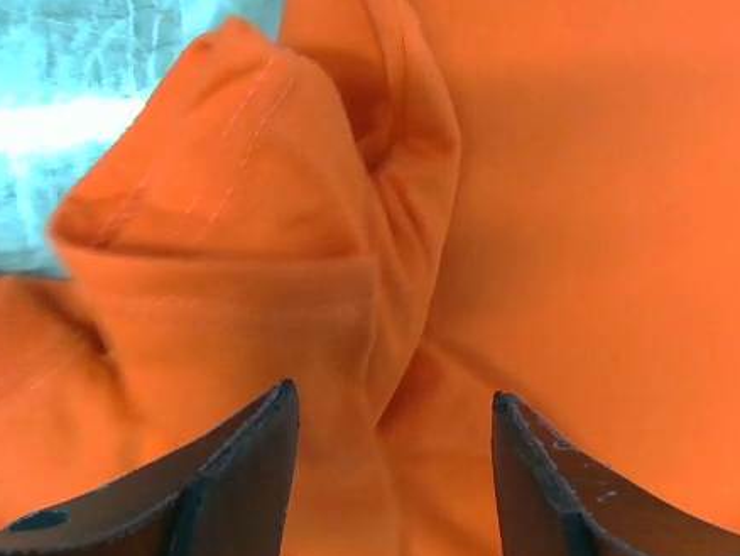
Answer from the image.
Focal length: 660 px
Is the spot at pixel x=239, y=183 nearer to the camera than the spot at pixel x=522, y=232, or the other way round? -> spot at pixel x=239, y=183
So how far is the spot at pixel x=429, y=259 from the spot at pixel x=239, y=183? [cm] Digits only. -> 6.1
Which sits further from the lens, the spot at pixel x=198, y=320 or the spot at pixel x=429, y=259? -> spot at pixel x=429, y=259
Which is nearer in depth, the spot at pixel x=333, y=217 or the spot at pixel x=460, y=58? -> spot at pixel x=333, y=217
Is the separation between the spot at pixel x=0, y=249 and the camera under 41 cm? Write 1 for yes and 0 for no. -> 1
